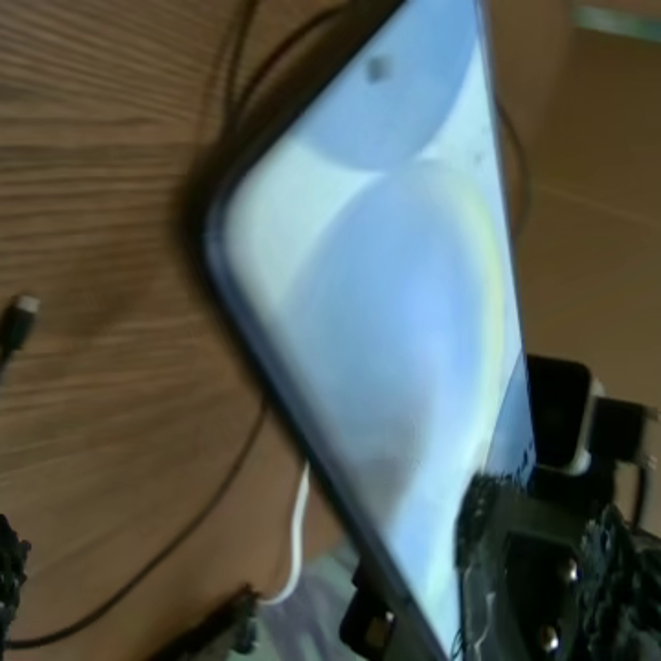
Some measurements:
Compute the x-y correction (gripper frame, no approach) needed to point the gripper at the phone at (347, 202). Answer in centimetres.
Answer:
Right 0.8 cm, then up 4.8 cm.
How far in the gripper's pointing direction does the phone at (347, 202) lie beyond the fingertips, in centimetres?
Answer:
2.7 cm.
